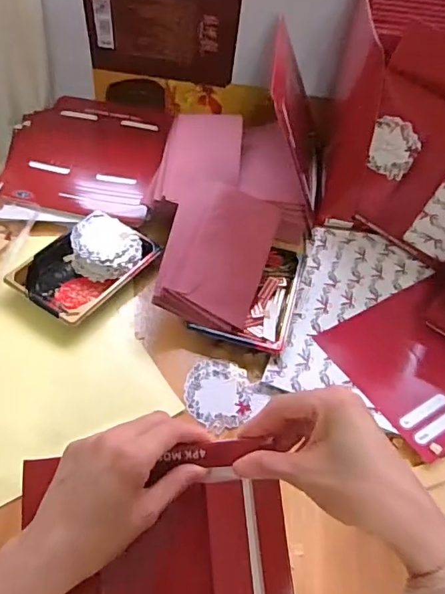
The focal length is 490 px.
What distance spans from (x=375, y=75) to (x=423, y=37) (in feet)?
0.190

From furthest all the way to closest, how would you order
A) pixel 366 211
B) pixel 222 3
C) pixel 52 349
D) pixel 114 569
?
pixel 222 3, pixel 366 211, pixel 52 349, pixel 114 569

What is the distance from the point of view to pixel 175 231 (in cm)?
57.7

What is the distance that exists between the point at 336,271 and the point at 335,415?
1.119 ft

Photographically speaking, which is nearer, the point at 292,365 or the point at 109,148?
the point at 292,365

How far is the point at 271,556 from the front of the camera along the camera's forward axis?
1.145 feet

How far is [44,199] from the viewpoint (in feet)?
2.152

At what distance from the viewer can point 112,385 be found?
0.502 m

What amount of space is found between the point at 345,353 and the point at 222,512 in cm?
30.5

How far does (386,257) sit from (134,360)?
0.361 m

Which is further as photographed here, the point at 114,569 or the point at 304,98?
the point at 304,98

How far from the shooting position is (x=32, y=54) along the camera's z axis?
762mm

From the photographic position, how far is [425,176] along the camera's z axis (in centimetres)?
59.3

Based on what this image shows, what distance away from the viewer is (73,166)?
0.714m

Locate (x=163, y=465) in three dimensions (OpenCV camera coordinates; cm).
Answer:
(-4.5, 12.8, 36.1)

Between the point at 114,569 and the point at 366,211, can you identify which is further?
the point at 366,211

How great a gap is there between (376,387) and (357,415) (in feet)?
0.978

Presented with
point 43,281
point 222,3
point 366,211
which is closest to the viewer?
point 43,281

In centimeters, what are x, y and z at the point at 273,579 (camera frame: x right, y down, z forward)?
(3.6, 20.3, 34.5)

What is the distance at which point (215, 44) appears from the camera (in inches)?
30.56

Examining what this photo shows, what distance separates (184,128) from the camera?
0.689 metres

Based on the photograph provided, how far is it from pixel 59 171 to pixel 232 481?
522mm

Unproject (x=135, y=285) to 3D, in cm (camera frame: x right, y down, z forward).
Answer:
(-10.9, -1.3, 60.1)
